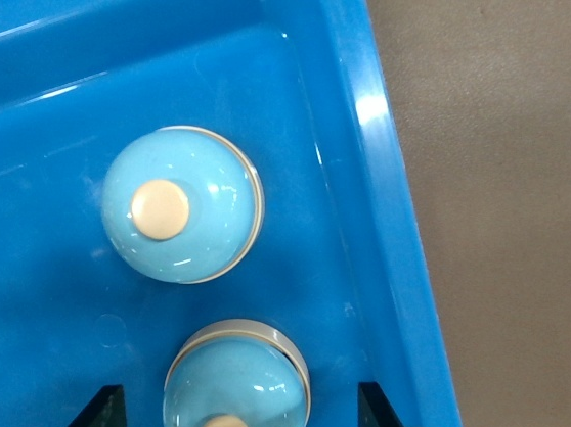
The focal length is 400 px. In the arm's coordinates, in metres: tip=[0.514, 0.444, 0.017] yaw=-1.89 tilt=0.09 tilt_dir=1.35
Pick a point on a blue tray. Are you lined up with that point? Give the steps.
Blue tray: at (50, 84)
Where the gripper would land: (241, 390)
Error right in the picture: about -0.080 m
Error up in the picture: about 0.128 m
Picture right, in the arm's axes = (cos(yaw), sin(yaw)) = (cos(-1.89), sin(-1.89)) = (-0.314, -0.949)
Picture up, in the arm's axes = (-sin(yaw), cos(yaw)) = (0.949, -0.314)
Move = error right * picture right + error up * picture up = -0.080 * (-0.314, -0.949) + 0.128 * (0.949, -0.314) = (0.147, 0.036) m
Target = tip + move = (0.514, 0.444) + (0.147, 0.036) = (0.661, 0.480) m
Distance to move = sqrt(0.147^2 + 0.036^2) = 0.151 m
Lined up (within 0.02 m)? 0.151 >= 0.02, so no
